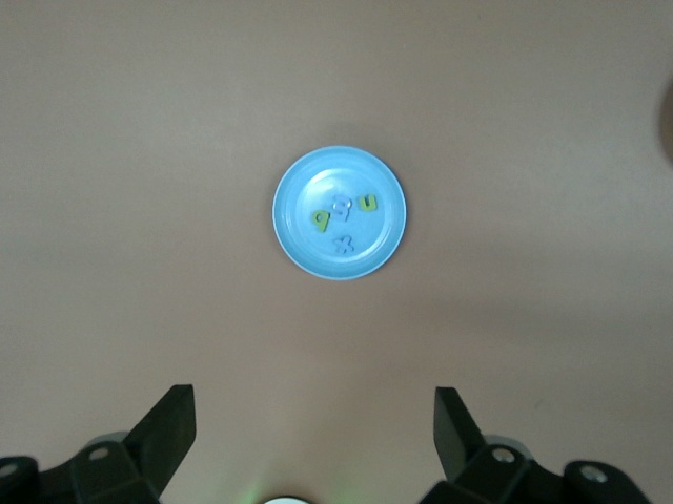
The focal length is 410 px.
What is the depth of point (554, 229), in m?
0.62
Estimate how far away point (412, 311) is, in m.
0.65
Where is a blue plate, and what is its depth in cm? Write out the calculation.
Location: (340, 207)
Edges: (272, 213), (405, 213)
Apparent size = 405 - 272 = 133 px
Actual size ≈ 19.8 cm
Distance = focal length · actual size / apparent size = 410 · 19.8 / 133 = 61.0 cm
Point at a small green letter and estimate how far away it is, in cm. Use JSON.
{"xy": [321, 217], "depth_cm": 62.7}
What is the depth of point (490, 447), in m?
0.11
